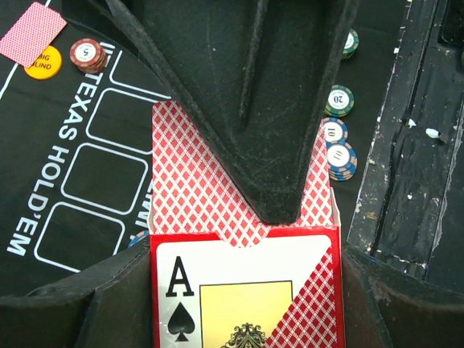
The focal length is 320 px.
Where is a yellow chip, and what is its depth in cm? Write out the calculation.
Location: (44, 62)
Edge pixels: (34, 77), (60, 52)
Size in pixels = sqrt((60 - 34)**2 + (77 - 52)**2) = 36 px
Real size ~ 4.7 cm
Depth = focal length * real size / size in pixels = 320 * 4.7 / 36 = 41.8 cm
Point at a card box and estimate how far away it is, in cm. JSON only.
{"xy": [241, 306], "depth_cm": 10.2}
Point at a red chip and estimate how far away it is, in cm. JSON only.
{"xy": [87, 55], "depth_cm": 39.9}
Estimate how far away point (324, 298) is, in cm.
10.4
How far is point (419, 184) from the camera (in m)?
0.390
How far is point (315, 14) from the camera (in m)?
0.087
